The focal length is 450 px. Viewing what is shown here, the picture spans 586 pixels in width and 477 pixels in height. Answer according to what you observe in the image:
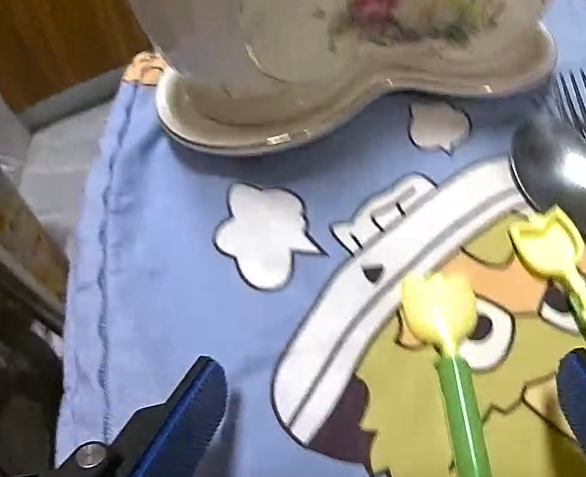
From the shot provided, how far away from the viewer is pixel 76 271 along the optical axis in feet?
0.554

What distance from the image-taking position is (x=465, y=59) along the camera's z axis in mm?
161

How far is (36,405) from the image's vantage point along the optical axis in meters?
0.476

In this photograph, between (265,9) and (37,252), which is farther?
(37,252)

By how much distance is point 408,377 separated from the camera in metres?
0.132

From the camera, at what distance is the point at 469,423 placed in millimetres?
119

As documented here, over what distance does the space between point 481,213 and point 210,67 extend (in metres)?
0.113

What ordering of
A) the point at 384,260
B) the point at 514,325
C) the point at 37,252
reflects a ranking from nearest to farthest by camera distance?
the point at 514,325
the point at 384,260
the point at 37,252

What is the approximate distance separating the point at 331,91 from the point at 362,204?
4.5 cm

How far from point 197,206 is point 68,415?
0.096m

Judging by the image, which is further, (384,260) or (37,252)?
(37,252)

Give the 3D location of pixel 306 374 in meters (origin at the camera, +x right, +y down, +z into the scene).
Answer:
(0.003, 0.042, 0.138)

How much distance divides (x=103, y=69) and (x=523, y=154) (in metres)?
1.115

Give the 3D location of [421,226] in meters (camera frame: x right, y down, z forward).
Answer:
(0.047, -0.004, 0.161)

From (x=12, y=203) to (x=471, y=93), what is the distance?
710 millimetres

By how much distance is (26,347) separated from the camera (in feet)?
1.779

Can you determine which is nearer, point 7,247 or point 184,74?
point 184,74

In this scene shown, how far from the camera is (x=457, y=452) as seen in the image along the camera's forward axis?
11.6cm

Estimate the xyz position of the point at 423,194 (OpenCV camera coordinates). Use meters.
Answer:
(0.050, -0.017, 0.169)

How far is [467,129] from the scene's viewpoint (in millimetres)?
183

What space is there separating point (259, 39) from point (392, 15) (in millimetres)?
49

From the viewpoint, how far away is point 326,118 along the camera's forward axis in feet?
0.550

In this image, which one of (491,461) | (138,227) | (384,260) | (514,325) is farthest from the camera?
(138,227)
